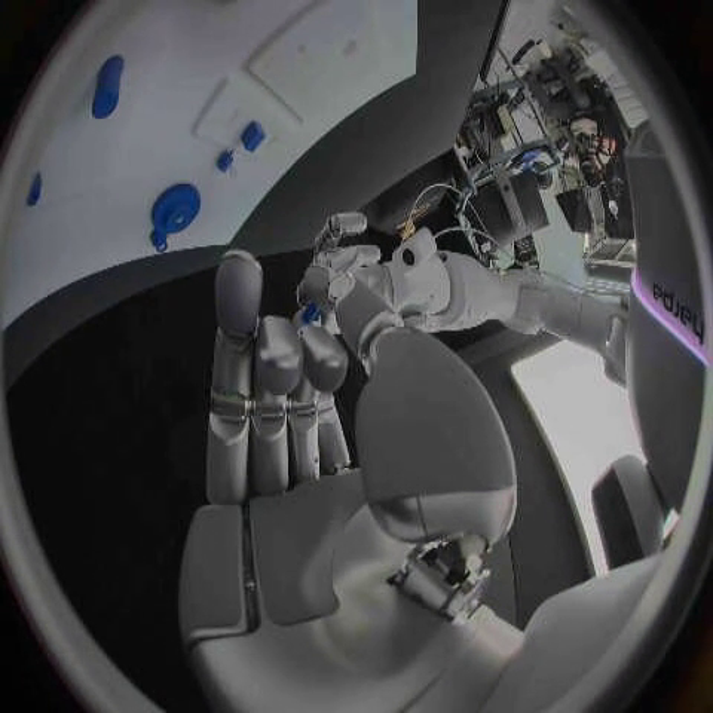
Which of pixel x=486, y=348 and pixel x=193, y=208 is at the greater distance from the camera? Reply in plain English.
Of pixel x=486, y=348 and pixel x=193, y=208, the more distant from the viewpoint is pixel x=486, y=348.
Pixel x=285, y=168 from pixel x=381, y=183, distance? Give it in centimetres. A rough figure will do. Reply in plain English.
A string stretched from pixel x=285, y=168 to pixel x=381, y=183 would measure 40 cm.
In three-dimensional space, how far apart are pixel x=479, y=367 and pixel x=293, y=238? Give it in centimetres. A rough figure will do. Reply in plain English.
A string stretched from pixel x=479, y=367 to pixel x=293, y=238 would measure 281 cm.
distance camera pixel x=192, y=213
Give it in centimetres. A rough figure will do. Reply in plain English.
The distance from the camera to pixel x=192, y=213 is 17 cm.
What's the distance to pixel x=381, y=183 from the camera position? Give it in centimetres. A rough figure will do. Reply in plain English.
Pixel x=381, y=183 is at a depth of 53 cm.
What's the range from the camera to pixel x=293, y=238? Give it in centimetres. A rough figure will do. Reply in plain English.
The depth of pixel x=293, y=238 is 54 cm.
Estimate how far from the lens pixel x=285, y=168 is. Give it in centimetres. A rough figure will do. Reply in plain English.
Measured from the camera, pixel x=285, y=168 is 24 cm away.
